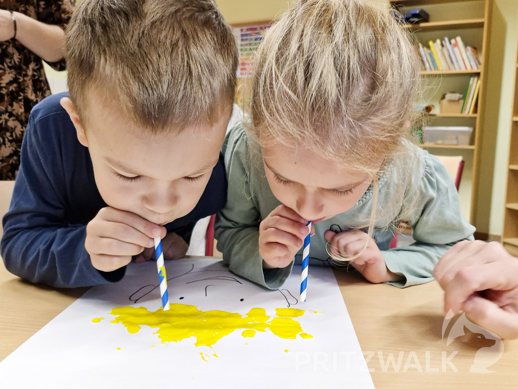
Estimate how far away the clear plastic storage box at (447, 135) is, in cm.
272.5
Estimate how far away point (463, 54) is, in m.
2.627
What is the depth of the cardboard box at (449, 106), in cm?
273.6
